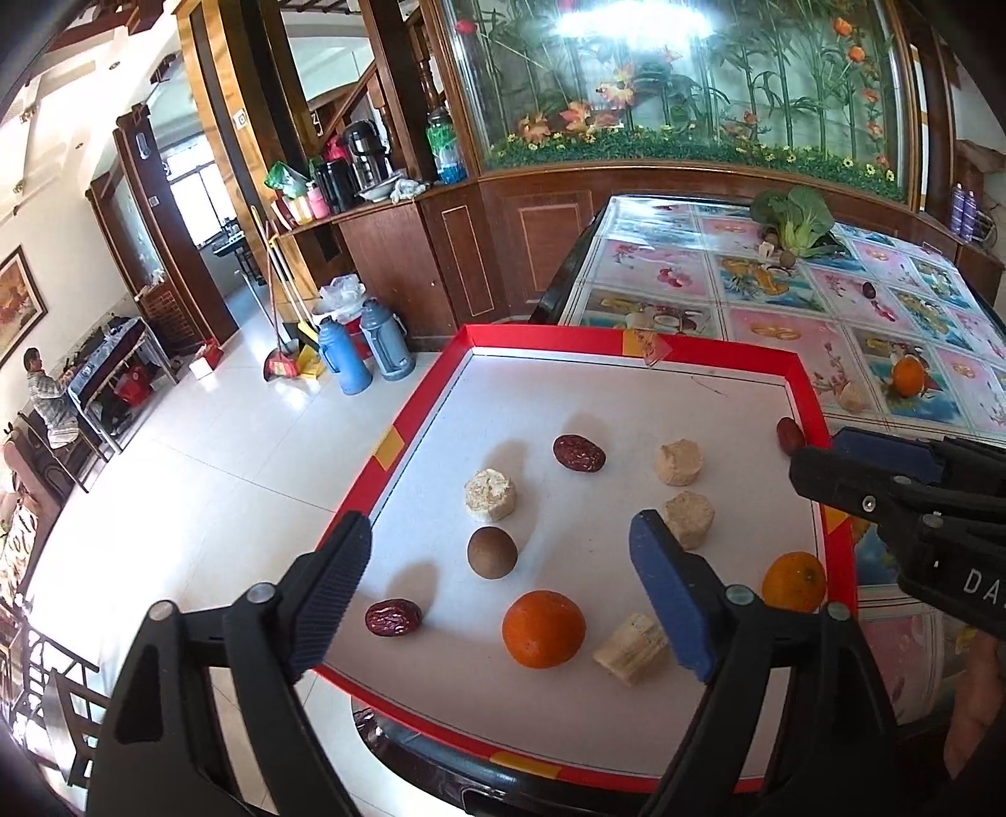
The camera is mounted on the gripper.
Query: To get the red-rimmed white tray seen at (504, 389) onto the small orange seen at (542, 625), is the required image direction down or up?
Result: Down.
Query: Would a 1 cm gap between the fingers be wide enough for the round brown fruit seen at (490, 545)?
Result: No.
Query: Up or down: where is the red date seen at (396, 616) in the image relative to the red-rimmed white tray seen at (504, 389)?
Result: Down.
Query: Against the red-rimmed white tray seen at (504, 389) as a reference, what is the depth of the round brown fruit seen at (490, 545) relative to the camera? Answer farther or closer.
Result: Closer.
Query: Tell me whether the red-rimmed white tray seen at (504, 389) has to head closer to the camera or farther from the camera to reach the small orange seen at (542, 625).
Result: Closer.
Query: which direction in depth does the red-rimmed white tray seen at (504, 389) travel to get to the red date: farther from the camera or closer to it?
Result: Closer.
